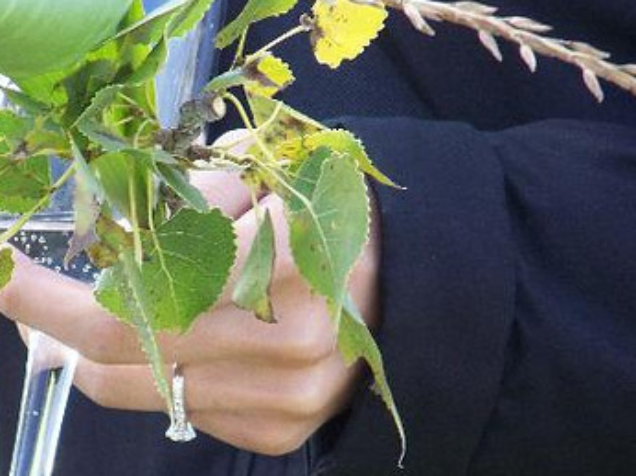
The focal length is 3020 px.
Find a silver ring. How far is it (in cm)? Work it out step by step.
Position in the image: (179, 410)
Edges: (177, 364), (181, 440)
Apparent span = sqrt((181 - 177)^2 + (440 - 364)^2) = 76 px
Actual span: about 2.0 cm
Distance from the camera = focal length * actual span / apparent span = 3020 * 2.0 / 76 = 79.5 cm
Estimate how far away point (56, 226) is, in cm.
77.4
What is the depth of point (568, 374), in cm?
83.7
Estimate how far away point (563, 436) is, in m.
0.845
